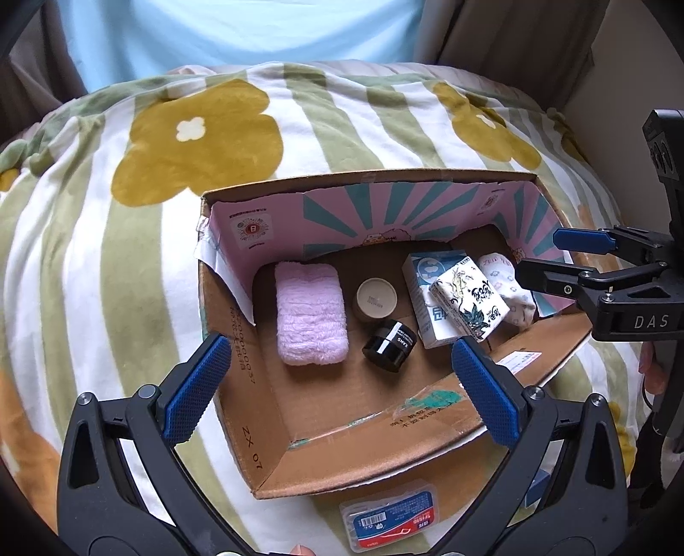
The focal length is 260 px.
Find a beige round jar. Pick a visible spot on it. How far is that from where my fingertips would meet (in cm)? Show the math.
Where the fingertips would meet: pixel (341, 330), depth ≈ 13.1 cm
Beige round jar: pixel (376, 297), depth ≈ 21.4 cm
Forward = object depth - fingertip depth = 21.4 - 13.1 = 8.3 cm
Right of the fingertips ≈ 2.8 cm
Down from the fingertips ≈ -0.5 cm
Straight-line distance = sqrt(forward^2 + right^2 + down^2) = sqrt(8.3^2 + 2.8^2 + (-0.5)^2) = 8.8 cm
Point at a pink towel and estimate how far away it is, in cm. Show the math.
Location: (309, 314)
Opposite edges: (309, 264), (313, 363)
Span in pixels = sqrt((313 - 309)^2 + (363 - 264)^2) = 99 px
True span ≈ 7.8 cm
Distance = focal length * true span / span in pixels = 260 * 7.8 / 99 = 20.5 cm
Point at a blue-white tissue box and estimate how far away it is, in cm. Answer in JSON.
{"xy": [421, 291], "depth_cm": 21.8}
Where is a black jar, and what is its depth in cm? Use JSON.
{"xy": [390, 344], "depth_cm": 19.2}
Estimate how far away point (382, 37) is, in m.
0.623
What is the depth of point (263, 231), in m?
0.189
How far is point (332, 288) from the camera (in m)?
0.204
